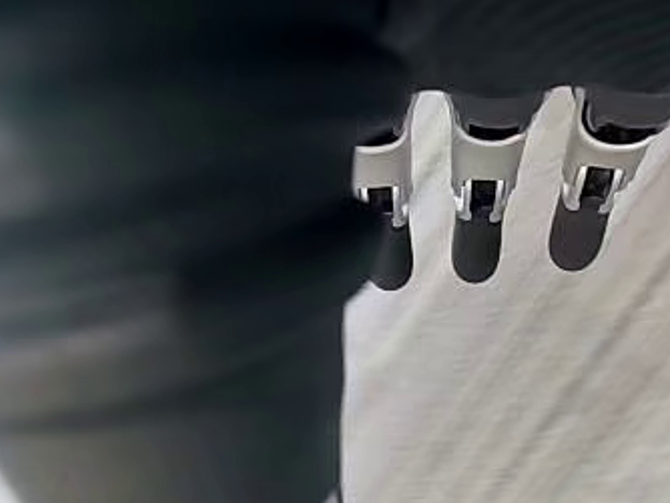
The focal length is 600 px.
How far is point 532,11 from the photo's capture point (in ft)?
0.245

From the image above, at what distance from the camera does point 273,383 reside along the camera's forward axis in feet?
0.195

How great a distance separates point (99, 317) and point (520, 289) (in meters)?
0.577

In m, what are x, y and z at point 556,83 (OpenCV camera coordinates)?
(0.034, -0.026, 0.092)

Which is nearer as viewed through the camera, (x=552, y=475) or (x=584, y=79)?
(x=584, y=79)

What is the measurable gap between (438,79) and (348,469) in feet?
2.165

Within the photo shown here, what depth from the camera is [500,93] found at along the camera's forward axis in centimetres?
9.4

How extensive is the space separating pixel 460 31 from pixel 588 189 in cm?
9.2

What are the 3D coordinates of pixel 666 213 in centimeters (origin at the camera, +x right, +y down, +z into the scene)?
(29.9, -3.7, 51.7)

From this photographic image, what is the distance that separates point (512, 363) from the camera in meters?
0.583

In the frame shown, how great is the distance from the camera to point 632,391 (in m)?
0.509

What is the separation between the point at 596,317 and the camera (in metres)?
0.540

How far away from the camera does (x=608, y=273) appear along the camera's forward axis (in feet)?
1.771

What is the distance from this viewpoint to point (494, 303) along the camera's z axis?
606 mm

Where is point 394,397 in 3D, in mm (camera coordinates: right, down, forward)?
(65, 163, 663)

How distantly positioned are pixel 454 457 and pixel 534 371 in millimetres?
129

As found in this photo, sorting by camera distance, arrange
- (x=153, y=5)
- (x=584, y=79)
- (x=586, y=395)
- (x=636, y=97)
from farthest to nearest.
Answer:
(x=586, y=395) > (x=636, y=97) > (x=584, y=79) > (x=153, y=5)

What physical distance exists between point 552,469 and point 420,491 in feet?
0.501

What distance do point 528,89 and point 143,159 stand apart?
6.3 centimetres

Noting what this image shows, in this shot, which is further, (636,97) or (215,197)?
(636,97)

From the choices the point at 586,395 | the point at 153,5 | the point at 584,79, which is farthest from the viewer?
the point at 586,395

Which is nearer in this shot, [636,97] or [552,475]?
[636,97]

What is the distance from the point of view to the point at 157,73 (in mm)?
49
